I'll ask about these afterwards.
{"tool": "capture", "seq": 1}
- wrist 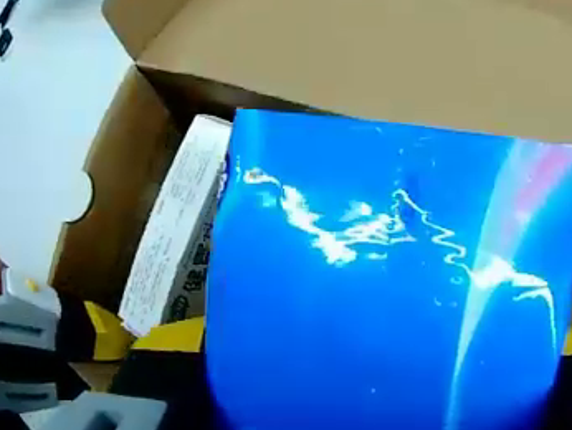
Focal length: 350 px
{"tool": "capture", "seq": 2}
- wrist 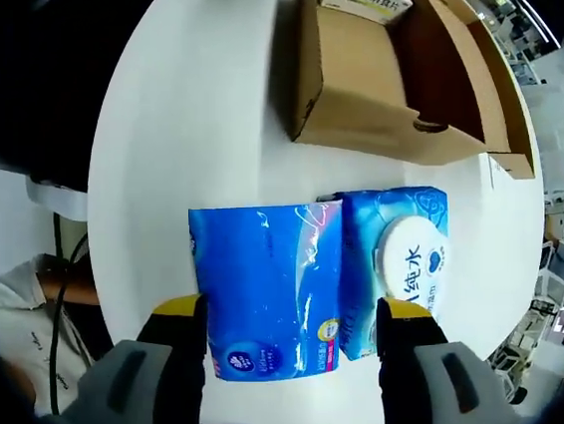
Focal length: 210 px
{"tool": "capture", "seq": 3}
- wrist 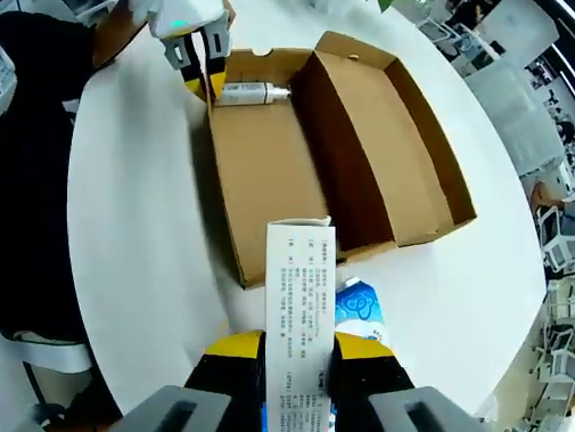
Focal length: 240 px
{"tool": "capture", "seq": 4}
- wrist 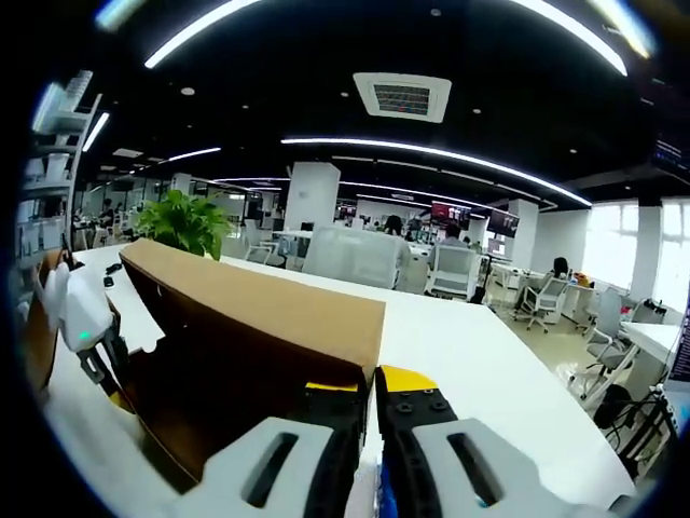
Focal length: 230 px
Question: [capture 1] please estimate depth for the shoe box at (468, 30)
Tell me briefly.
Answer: Roughly 12.3 centimeters from the viewpoint.

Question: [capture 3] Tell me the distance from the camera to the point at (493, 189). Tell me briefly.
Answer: It's 46.7 centimeters away.

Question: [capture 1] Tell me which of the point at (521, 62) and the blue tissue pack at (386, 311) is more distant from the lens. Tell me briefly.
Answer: I think the point at (521, 62).

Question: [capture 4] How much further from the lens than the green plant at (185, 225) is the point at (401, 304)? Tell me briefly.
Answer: Looks like 29.3 centimeters.

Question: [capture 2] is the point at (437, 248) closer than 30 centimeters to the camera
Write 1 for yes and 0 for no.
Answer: 1

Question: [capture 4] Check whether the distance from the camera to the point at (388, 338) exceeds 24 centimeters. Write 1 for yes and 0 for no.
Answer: 1

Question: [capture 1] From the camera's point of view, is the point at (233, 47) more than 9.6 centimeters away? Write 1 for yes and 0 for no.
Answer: 1

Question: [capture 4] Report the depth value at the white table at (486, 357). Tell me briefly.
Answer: Its depth is about 48.6 centimeters.

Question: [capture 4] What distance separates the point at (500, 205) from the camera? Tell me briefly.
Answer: I'd estimate 503.8 centimeters.

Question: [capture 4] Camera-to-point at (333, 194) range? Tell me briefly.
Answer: The camera is 477.2 centimeters from the point at (333, 194).

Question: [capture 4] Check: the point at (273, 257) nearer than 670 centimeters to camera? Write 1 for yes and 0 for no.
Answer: 1

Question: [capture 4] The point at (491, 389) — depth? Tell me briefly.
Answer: 35.9 centimeters, roughly.

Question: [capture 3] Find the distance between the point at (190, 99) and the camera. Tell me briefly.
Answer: Somewhere near 32.8 centimeters.

